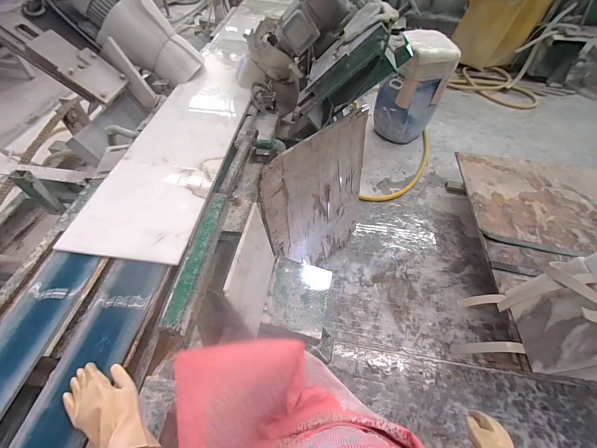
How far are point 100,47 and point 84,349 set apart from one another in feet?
3.604

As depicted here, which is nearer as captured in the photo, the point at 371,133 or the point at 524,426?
the point at 524,426

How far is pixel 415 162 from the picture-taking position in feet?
6.594

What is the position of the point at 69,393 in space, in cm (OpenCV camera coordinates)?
(-39.6, 29.3, 48.4)

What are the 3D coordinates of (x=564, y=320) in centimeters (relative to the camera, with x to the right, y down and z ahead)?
(89.7, 32.6, 94.5)

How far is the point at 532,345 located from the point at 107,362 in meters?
1.334

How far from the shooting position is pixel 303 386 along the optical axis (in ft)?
1.703

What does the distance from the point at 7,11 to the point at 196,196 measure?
0.935 metres

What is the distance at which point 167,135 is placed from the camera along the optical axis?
3.016 ft

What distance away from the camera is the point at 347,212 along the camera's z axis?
1.428 meters

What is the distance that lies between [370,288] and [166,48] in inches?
54.78

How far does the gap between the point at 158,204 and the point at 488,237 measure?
142.1 centimetres

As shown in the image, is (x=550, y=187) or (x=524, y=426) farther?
(x=550, y=187)

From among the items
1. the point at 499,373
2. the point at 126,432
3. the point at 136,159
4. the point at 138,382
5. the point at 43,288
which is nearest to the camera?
the point at 126,432

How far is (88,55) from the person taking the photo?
3.316 ft

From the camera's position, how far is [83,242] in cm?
67.1

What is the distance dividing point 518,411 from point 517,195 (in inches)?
41.51

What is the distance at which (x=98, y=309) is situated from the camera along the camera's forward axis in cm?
59.4

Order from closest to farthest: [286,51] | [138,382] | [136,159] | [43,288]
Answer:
[138,382] < [43,288] < [136,159] < [286,51]

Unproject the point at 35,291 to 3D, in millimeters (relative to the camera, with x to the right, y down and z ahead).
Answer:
(-572, 147, 609)

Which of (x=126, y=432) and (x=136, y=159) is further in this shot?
(x=136, y=159)

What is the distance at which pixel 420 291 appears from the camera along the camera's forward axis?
1.436 metres

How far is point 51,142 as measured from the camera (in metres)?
1.715
